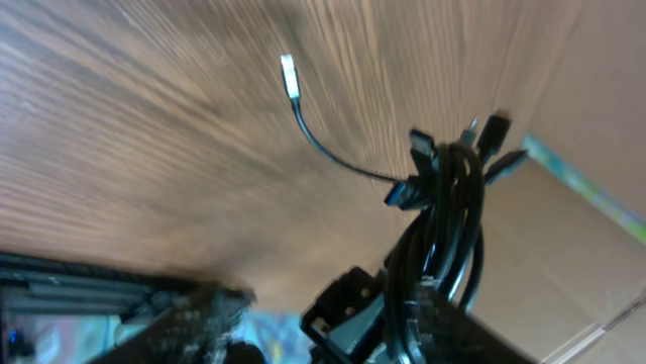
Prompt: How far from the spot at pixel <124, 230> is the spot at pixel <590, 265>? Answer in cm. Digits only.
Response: 99.9

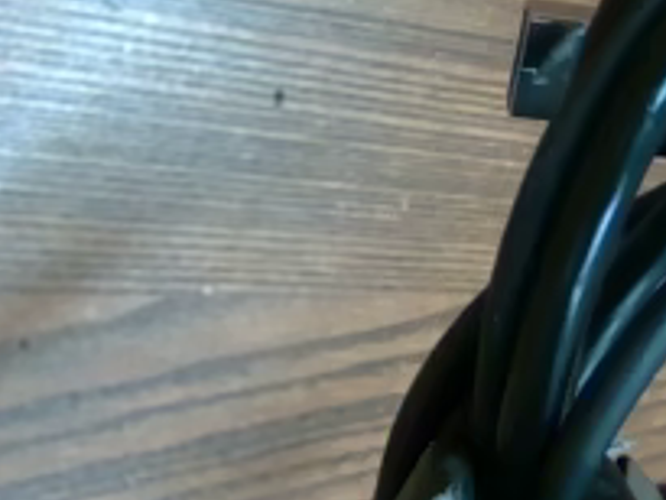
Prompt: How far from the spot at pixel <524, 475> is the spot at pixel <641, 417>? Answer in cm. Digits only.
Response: 31.6

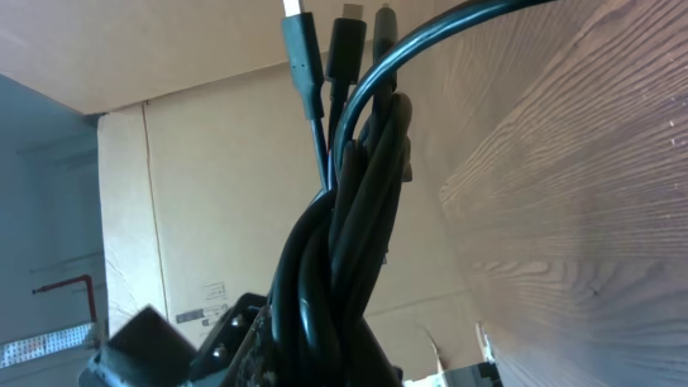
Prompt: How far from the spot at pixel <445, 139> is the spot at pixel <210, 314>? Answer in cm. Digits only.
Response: 62.8

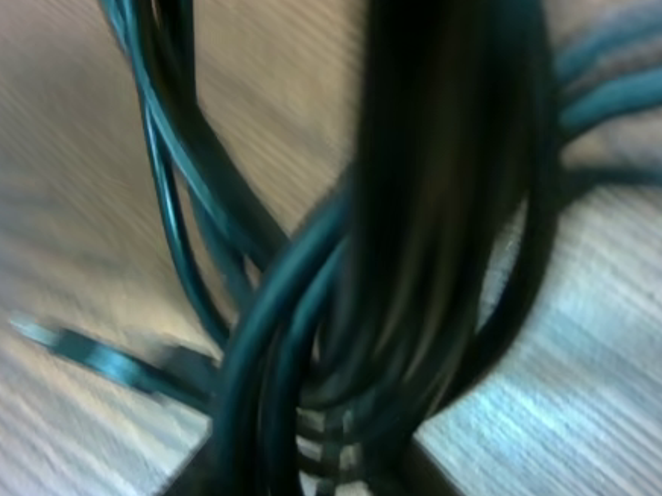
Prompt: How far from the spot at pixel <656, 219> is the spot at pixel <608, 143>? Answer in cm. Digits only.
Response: 3.5

